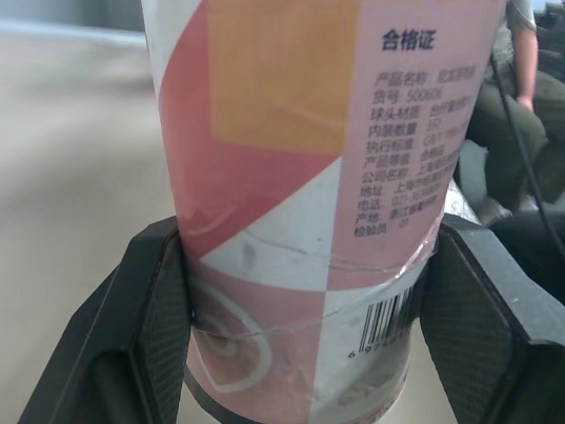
Let me know the depth of the surface at (324, 113). Reply in plain English. Close to 56 mm.
From where this photo was taken, how far away is the surface at (216, 330)? Reply in plain English. Close to 79 mm.
depth from camera for the surface at (408, 183)
Reply in plain English. Close to 63 mm.
